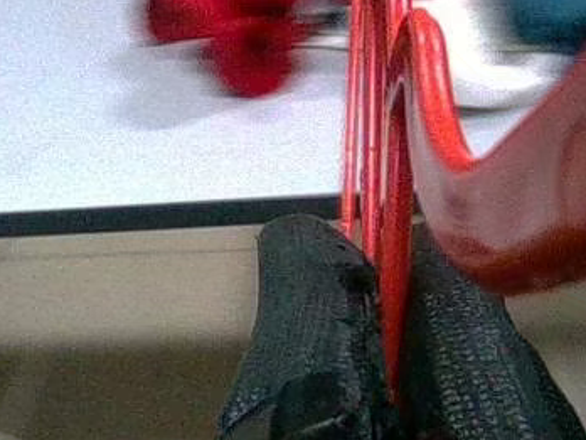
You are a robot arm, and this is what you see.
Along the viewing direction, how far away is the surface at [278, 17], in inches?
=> Close to 15.4 inches.
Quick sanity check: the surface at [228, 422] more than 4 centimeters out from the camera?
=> Yes
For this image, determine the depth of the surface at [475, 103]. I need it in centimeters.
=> Looks like 34.1 centimeters.
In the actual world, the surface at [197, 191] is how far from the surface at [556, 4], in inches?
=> It's about 8.5 inches.
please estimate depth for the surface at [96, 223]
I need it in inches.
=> It's roughly 13.2 inches from the lens.
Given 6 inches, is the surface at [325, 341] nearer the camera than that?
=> Yes
